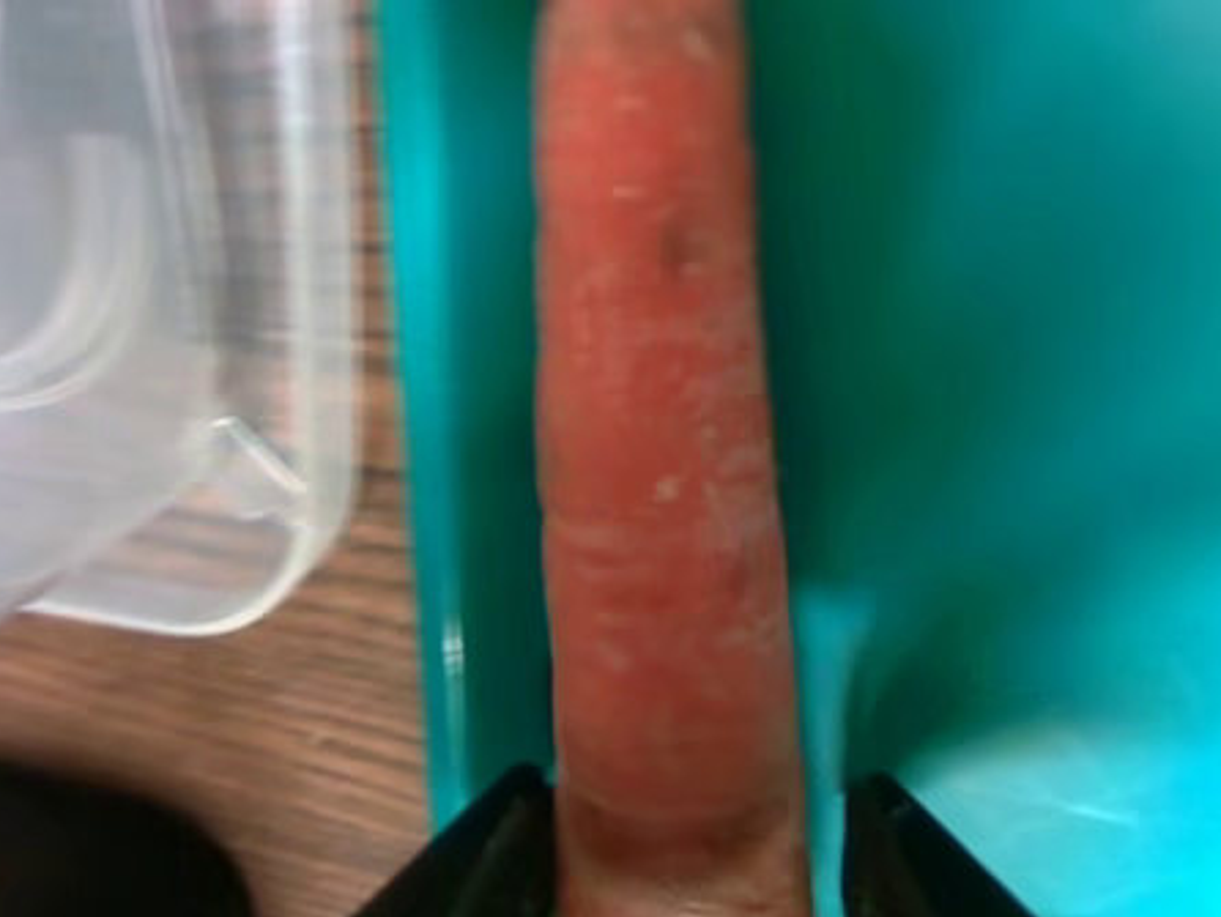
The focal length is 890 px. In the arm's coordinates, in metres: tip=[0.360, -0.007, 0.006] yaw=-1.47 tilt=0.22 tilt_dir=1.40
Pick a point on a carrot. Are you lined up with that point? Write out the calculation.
Carrot: at (680, 792)
Going straight down, the gripper lands at: (695, 809)
Offset right in the picture ≈ 0.002 m
Offset up in the picture ≈ 0.015 m
Picture right, in the arm's axes = (cos(yaw), sin(yaw)) = (cos(-1.47), sin(-1.47)) = (0.101, -0.995)
Picture up, in the arm's axes = (-sin(yaw), cos(yaw)) = (0.995, 0.101)
Move = offset right × picture right + offset up × picture up = 0.002 × (0.101, -0.995) + 0.015 × (0.995, 0.101) = (0.015, 0.000) m
New position = tip + move = (0.360, -0.007) + (0.015, 0.000) = (0.375, -0.007) m
Length of the move = √(0.015² + 0.000²) = 0.015 m
Lined up (within 0.02 m)? 0.015 < 0.02, so yes
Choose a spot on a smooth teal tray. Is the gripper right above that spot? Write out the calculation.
Smooth teal tray: at (1173, 228)
Going straight down, the gripper lands at: (695, 809)
Offset right in the picture ≈ 0.037 m
Offset up in the picture ≈ 0.061 m
Picture right, in the arm's axes = (cos(yaw), sin(yaw)) = (cos(-1.47), sin(-1.47)) = (0.101, -0.995)
Picture up, in the arm's axes = (-sin(yaw), cos(yaw)) = (0.995, 0.101)
Move = offset right × picture right + offset up × picture up = 0.037 × (0.101, -0.995) + 0.061 × (0.995, 0.101) = (0.064, -0.031) m
New position = tip + move = (0.360, -0.007) + (0.064, -0.031) = (0.424, -0.038) m
Length of the move = √(0.064² + (-0.031)²) = 0.071 m
Lined up (within 0.02 m)? 0.071 ≥ 0.02, so no
